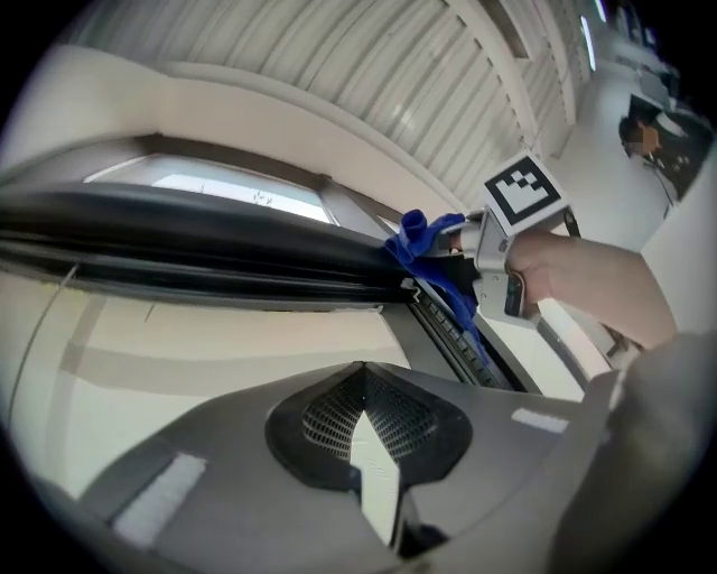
From the lens, pixel (329, 169) is about 86 centimetres away.
Pixel (393, 127) has a depth from the camera of 97 centimetres.
Between pixel (450, 218) and pixel (452, 168), the one lying at greater depth is pixel (452, 168).
In the comparison between pixel (434, 357) and pixel (242, 276), the closer to the camera is pixel (242, 276).
From the viewpoint of this photo, pixel (457, 163) is 134 centimetres away.
Between pixel (393, 127) and pixel (242, 276), the distance is 147 centimetres.
